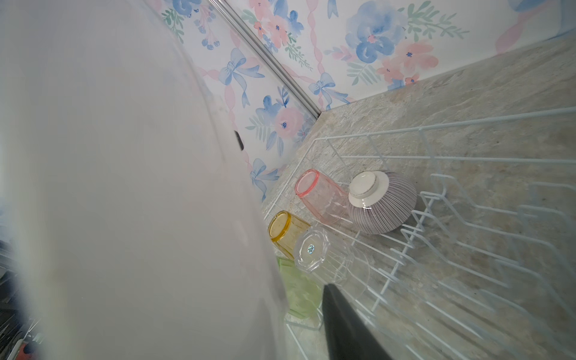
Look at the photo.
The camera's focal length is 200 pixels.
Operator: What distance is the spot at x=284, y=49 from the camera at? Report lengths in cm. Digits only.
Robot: 74.9
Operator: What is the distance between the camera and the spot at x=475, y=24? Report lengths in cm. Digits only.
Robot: 37.9
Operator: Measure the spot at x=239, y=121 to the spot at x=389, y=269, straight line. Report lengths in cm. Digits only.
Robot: 69.1
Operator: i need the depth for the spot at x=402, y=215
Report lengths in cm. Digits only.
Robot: 29.7
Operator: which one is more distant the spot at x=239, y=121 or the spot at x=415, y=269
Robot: spot at x=239, y=121
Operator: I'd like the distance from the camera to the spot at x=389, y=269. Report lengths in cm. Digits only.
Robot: 30.5
